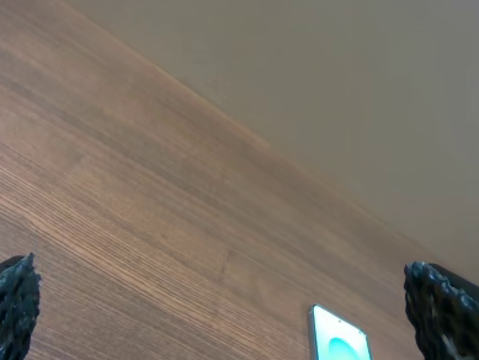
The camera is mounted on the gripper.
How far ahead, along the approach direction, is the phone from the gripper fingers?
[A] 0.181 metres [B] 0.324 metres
A
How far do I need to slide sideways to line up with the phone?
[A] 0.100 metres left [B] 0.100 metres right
B
